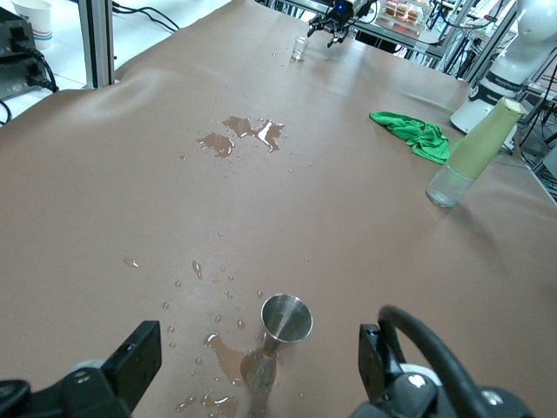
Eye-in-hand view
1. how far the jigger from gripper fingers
around 16.2 cm
